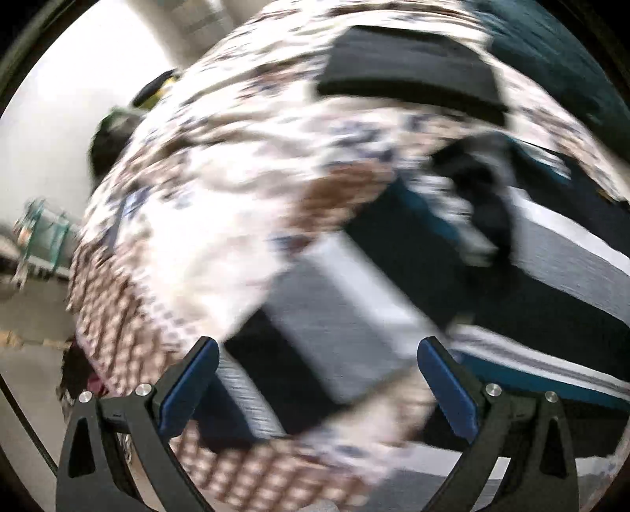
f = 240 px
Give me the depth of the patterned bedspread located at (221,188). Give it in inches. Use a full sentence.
In camera coordinates, the patterned bedspread located at (221,188) has a depth of 13.1 inches.

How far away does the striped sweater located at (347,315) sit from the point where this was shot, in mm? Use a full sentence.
The camera sees the striped sweater located at (347,315) at a depth of 216 millimeters.

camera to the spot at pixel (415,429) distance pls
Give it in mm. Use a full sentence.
Along the camera's viewing axis, the spot at pixel (415,429) is 172 millimeters out.

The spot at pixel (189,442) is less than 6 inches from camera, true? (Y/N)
N

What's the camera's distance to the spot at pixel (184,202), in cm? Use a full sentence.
Seen from the camera, the spot at pixel (184,202) lies at a depth of 35.0 centimeters.

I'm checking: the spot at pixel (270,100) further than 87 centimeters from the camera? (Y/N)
N

